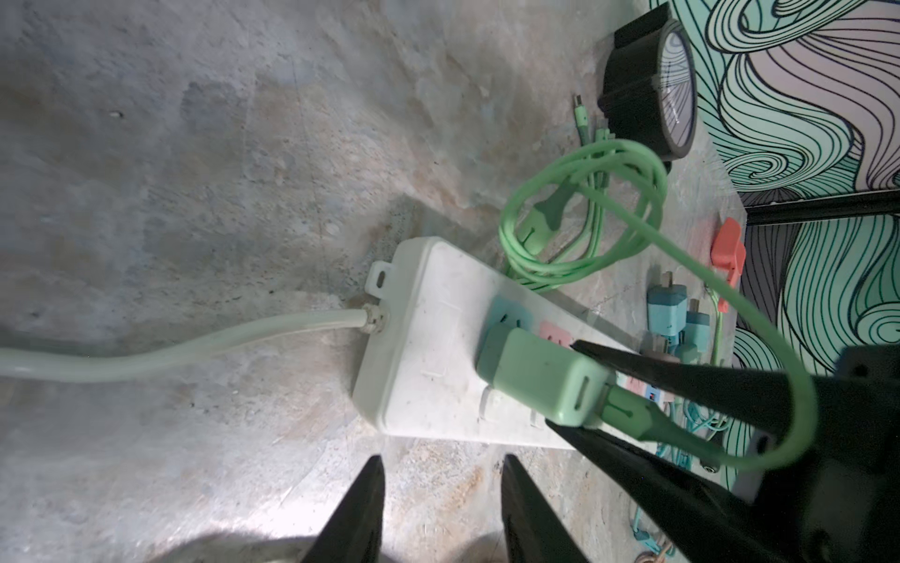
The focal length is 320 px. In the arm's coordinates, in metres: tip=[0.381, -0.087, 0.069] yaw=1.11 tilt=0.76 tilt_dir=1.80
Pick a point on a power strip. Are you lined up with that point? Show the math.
Power strip: pixel (420, 391)
Spot straight below the gripper: (386, 430)
Gap right in the image ≈ 0.014 m
Gap up in the image ≈ 0.012 m
Image right, in the arm's axes = (cos(yaw), sin(yaw)) = (cos(1.11), sin(1.11)) = (0.445, 0.896)
Image up, in the arm's axes = (-sin(yaw), cos(yaw)) = (-0.896, 0.445)
Move = gap right · image right + gap up · image up = 0.014 · (0.445, 0.896) + 0.012 · (-0.896, 0.445) = (-0.005, 0.018) m
New position = tip + move = (0.381, -0.087) + (-0.005, 0.018) = (0.376, -0.069) m
Distance to move = √((-0.005)² + 0.018²) = 0.019 m
Lined up (within 0.02 m)? 0.019 < 0.02, so yes
